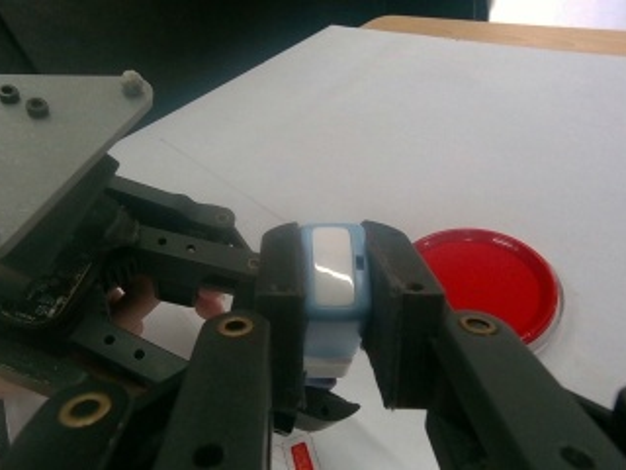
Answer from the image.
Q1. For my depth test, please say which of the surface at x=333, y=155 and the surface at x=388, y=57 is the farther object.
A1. The surface at x=388, y=57 sits farther back.

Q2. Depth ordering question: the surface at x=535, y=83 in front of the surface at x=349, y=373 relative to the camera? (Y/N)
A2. N.

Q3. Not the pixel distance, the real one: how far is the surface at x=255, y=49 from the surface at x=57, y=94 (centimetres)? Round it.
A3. About 124 centimeters apart.

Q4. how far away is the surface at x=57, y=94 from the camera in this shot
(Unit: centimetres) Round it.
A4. Its depth is about 10 centimeters.

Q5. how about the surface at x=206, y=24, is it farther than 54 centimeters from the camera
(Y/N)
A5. Y.

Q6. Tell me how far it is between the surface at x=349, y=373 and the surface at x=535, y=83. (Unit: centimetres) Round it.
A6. Somewhere around 29 centimeters.

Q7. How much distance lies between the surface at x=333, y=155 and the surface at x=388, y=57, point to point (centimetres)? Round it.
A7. Somewhere around 18 centimeters.

